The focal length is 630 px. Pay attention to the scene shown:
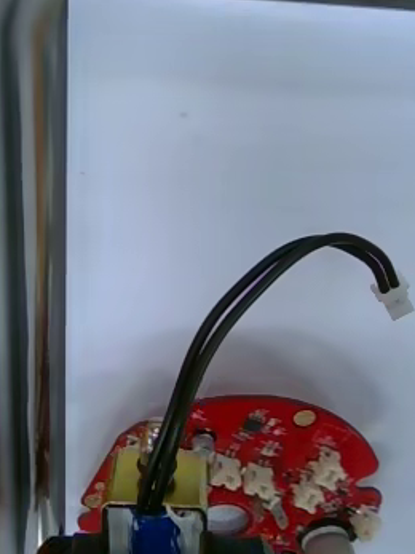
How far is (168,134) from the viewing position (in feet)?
0.525

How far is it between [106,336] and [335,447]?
0.076 m

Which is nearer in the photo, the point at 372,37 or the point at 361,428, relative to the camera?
the point at 372,37

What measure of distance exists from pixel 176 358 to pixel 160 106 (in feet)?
0.237

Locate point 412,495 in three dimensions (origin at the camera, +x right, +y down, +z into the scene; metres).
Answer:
(0.070, 0.075, 0.224)

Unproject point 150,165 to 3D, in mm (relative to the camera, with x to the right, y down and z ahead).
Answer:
(-15, -29, 162)

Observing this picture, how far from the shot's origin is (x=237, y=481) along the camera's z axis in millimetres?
188

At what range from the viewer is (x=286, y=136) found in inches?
6.57

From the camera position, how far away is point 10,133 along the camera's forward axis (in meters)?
0.137

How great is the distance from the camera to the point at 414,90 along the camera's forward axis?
0.557 feet

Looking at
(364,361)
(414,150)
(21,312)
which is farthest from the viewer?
(364,361)

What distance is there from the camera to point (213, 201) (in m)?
0.169

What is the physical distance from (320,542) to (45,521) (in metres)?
0.087

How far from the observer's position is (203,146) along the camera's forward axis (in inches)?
6.42

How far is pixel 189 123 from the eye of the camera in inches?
6.30

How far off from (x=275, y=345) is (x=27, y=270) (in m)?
0.077

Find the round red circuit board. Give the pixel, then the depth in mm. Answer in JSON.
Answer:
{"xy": [280, 473], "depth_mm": 193}

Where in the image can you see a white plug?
[395, 302]

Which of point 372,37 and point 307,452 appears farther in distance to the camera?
point 307,452
